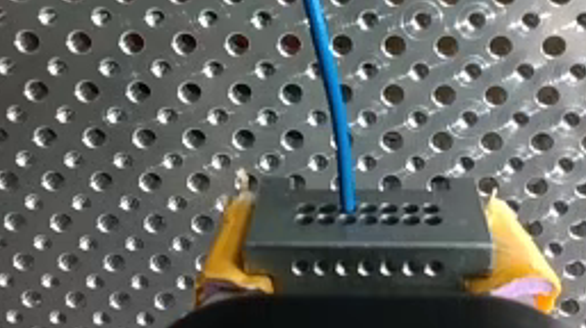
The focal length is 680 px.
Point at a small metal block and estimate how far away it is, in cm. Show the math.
Position in the image: (411, 244)
Edge pixels: (247, 235), (491, 238)
Apparent span = √((491 - 247)² + (238 - 235)²) = 244 px
Real span ≈ 4.0 cm
Depth = focal length × real span / apparent span = 680 × 4.0 / 244 = 11.1 cm
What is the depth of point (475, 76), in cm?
26.7
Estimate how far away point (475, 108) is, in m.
0.27
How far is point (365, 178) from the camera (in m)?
0.28
